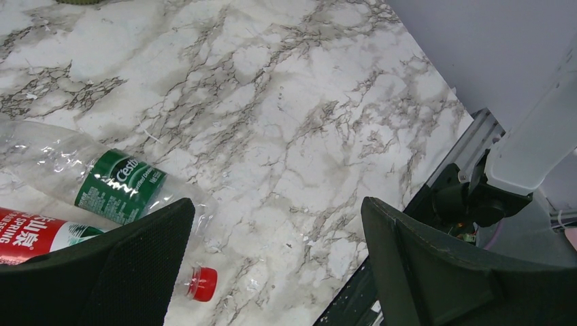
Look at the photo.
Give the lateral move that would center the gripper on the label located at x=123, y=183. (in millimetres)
143 millimetres to the left.

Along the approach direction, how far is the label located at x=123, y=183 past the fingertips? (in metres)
0.078 metres.

